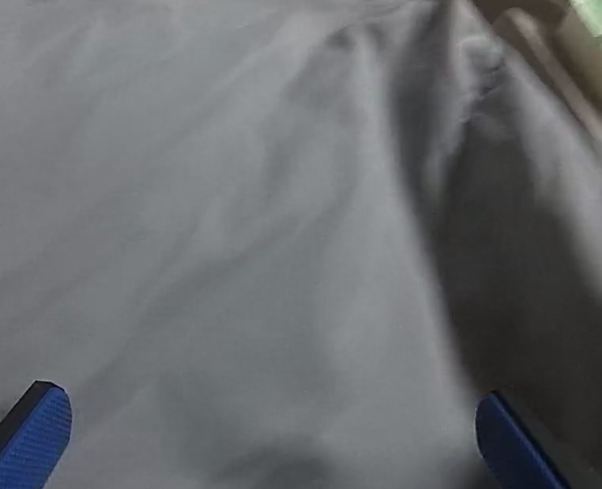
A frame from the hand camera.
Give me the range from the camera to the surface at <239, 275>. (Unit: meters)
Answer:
0.173
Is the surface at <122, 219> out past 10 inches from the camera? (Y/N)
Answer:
N
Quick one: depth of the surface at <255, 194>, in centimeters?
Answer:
19.2
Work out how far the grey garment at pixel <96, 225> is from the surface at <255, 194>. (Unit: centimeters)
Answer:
6.4
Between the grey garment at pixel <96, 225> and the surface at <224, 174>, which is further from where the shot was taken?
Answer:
surface at <224, 174>
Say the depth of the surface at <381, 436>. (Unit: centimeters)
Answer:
16.7
